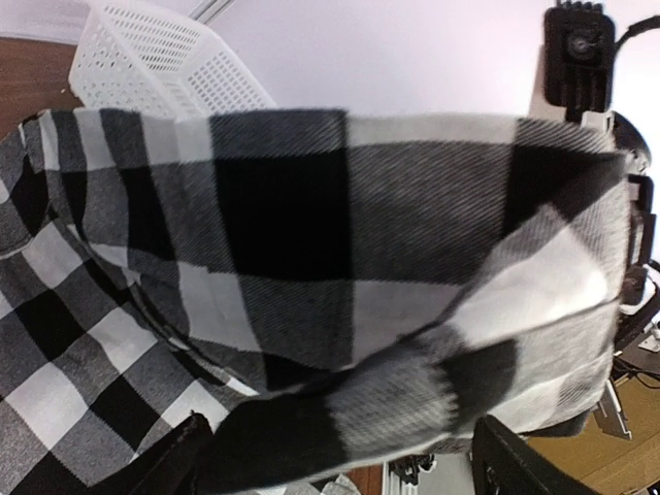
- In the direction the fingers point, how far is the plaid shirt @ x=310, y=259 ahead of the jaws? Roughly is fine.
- about 1 in
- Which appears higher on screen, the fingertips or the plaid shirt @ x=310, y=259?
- the plaid shirt @ x=310, y=259
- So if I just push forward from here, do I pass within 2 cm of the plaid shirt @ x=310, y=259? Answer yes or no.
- no
